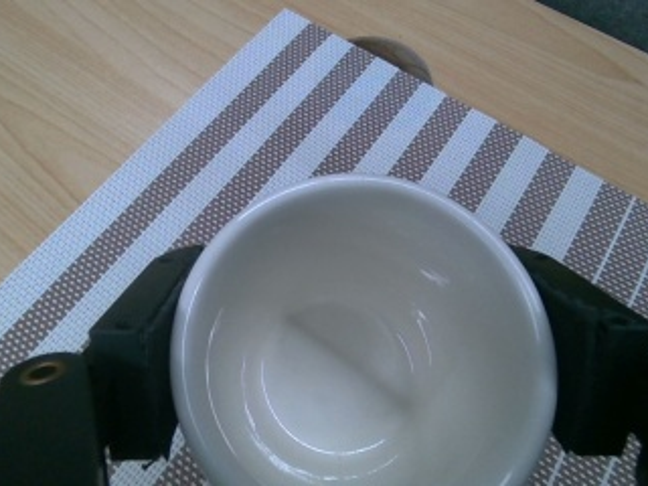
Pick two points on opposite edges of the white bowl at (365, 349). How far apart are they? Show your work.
True size ≈ 6.4 cm
Edge pixels: (175, 331), (547, 331)
Size in the image = 547 - 175 = 372 px
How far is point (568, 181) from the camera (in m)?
0.165
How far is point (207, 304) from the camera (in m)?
0.080
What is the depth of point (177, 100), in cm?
17.6
